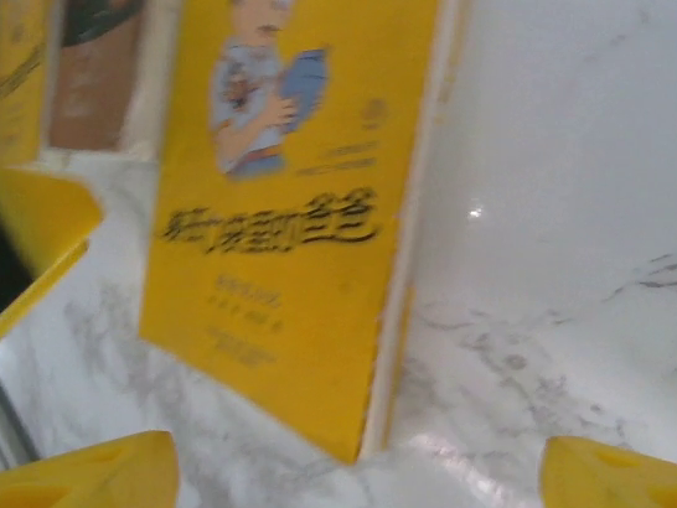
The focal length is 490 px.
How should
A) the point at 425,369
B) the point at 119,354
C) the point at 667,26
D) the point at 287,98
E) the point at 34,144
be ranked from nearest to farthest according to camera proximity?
the point at 667,26 < the point at 425,369 < the point at 287,98 < the point at 119,354 < the point at 34,144

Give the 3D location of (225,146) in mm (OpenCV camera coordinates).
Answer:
(-46, -43, 201)

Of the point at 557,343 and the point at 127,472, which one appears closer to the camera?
the point at 127,472

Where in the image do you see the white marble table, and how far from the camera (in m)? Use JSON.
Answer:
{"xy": [580, 218], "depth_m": 0.123}

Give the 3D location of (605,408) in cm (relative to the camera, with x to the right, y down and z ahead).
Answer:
(6.6, 3.8, 11.7)

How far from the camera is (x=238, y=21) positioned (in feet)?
0.652

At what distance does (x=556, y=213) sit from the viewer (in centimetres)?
12.7

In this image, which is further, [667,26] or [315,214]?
[315,214]

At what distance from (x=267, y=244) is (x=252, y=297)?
2.1 centimetres

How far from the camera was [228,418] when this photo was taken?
0.212 m

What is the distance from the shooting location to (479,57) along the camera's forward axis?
144 mm

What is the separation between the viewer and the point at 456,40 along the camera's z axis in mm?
149

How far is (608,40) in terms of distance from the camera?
0.398ft

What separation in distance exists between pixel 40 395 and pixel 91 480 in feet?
1.119

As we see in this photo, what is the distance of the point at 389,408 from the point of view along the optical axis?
0.517 feet

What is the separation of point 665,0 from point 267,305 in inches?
5.65

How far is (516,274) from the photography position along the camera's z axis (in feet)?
0.438

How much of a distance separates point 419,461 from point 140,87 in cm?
19.4
